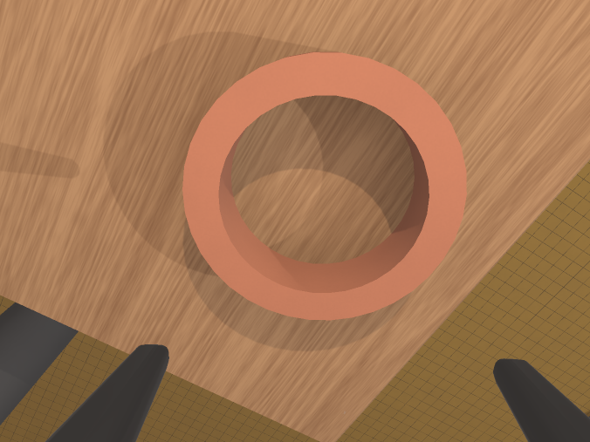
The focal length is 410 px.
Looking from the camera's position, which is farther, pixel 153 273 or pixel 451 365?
pixel 451 365

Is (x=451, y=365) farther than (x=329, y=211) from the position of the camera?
Yes

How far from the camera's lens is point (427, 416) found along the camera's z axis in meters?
1.373

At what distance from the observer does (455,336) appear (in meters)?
1.244

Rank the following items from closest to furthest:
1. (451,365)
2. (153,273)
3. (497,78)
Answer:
1. (497,78)
2. (153,273)
3. (451,365)

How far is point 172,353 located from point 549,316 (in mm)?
1295

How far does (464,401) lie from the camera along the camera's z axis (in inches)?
52.79

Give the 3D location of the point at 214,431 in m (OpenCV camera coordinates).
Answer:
(-0.281, 0.731, 1.442)

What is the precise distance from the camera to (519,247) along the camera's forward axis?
111.9 cm

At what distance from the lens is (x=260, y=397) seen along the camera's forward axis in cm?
21.9

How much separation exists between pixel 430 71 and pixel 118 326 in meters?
0.182

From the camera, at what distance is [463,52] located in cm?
15.0

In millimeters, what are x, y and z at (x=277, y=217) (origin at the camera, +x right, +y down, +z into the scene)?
(-7, -2, 178)

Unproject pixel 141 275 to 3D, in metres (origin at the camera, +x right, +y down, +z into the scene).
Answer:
(-0.071, 0.026, 0.193)

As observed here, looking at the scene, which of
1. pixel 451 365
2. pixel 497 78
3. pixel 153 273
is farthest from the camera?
pixel 451 365

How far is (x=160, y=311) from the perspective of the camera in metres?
0.200

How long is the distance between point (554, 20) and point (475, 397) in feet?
4.714

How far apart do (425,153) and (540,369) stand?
4.692 ft

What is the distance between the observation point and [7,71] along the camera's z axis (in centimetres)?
16.0

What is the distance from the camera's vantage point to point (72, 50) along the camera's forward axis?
6.13 inches

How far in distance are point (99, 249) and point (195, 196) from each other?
0.224ft

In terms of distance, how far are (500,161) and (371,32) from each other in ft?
0.238
